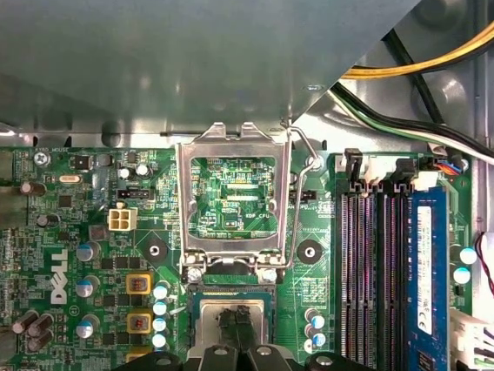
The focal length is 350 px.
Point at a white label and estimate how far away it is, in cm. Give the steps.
Pixel: (425, 211)
Edges: (424, 206), (424, 331)
Size in pixels = 331 − 206 = 125 px
Real size ≈ 5.3 cm
Distance = focal length × real size / size in pixels = 350 × 5.3 / 125 = 14.8 cm
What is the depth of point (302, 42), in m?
0.072
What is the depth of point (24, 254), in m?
0.167
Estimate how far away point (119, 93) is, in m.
0.109
